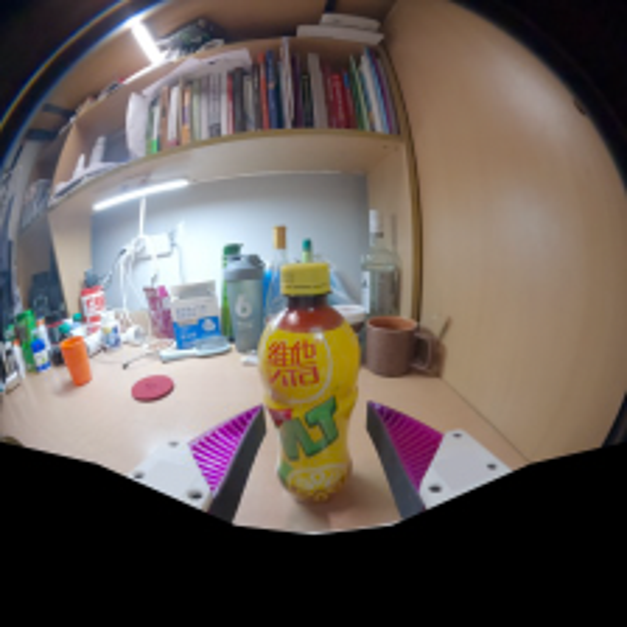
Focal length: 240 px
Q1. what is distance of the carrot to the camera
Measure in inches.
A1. Not in frame.

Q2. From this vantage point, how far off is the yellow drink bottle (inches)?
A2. 5.1 in.

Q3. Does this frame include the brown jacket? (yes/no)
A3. No.

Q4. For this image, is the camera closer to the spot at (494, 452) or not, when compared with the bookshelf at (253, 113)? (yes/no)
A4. Yes.

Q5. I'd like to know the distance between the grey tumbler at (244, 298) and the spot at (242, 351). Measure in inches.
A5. 5.0 in.

